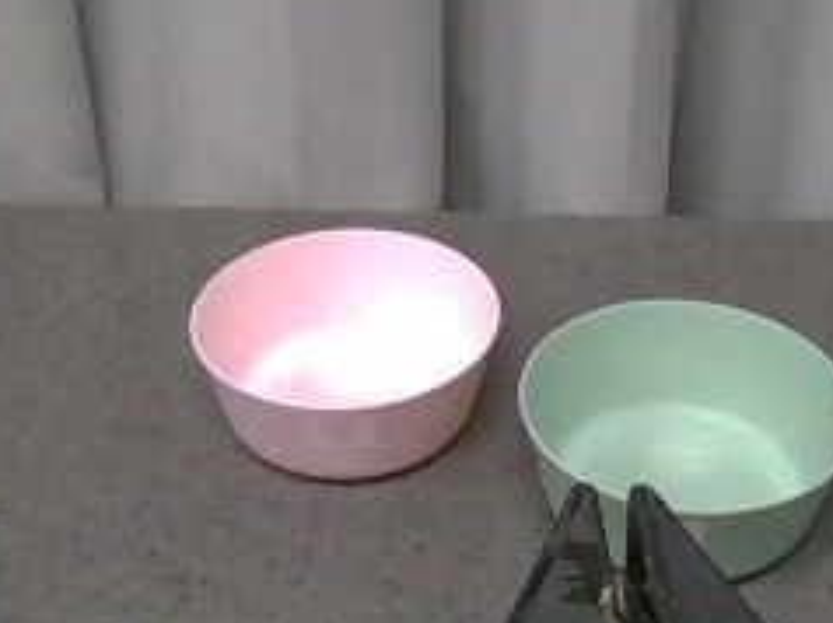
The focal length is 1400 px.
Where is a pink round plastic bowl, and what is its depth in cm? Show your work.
Pixel: (344, 341)
Edges: (197, 353), (484, 353)
Size in pixels = 484 - 197 = 287 px
Real size ≈ 11.2 cm
Depth = focal length × real size / size in pixels = 1400 × 11.2 / 287 = 54.6 cm
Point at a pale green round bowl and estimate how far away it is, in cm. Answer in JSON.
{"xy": [694, 400], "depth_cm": 54.7}
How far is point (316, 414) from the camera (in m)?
0.492
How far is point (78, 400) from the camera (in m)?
0.570
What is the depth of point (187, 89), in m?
0.679
